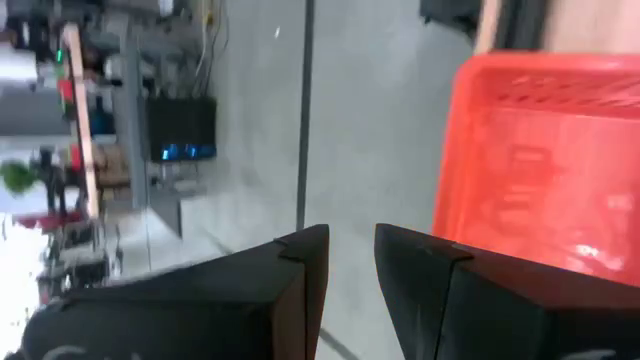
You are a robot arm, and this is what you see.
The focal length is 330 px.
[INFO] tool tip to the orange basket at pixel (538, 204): 0.15 m.
